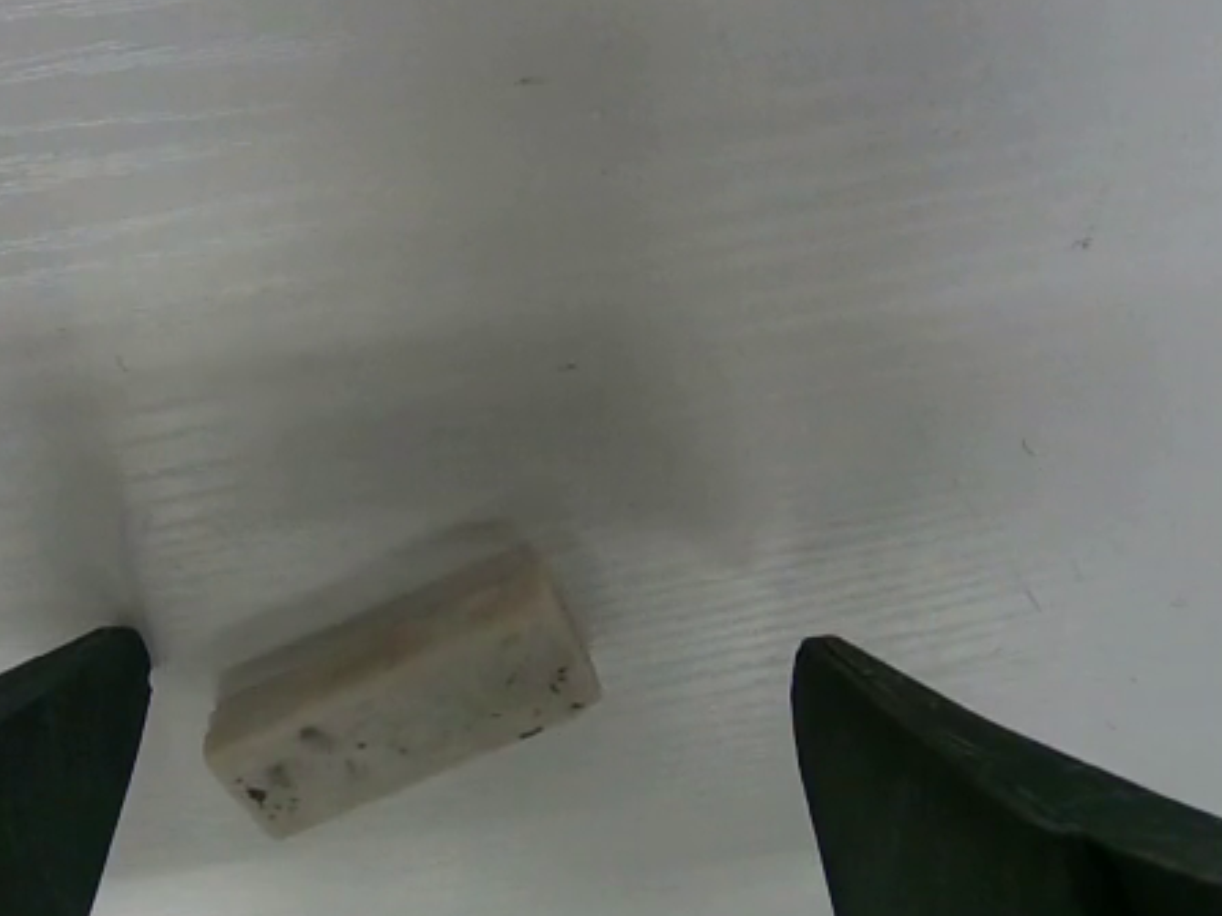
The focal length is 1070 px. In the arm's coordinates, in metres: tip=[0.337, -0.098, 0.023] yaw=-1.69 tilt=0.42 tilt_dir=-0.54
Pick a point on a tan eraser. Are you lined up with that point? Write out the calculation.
Tan eraser: pixel (403, 684)
Spot straight below the gripper: (463, 652)
Offset right in the image ≈ -0.009 m
Offset up in the image ≈ -0.001 m
Image right, in the arm's axes = (cos(yaw), sin(yaw)) = (cos(-1.69), sin(-1.69)) = (-0.119, -0.993)
Image up, in the arm's axes = (-sin(yaw), cos(yaw)) = (0.993, -0.119)
Move = offset right · image right + offset up · image up = -0.009 · (-0.119, -0.993) + (-0.001) · (0.993, -0.119) = (0.000, 0.009) m
New position = tip + move = (0.337, -0.098) + (0.000, 0.009) = (0.337, -0.089) m
Distance to move = √(0.000² + 0.009²) = 0.009 m
Lined up (within 0.02 m)? 0.009 < 0.02, so yes
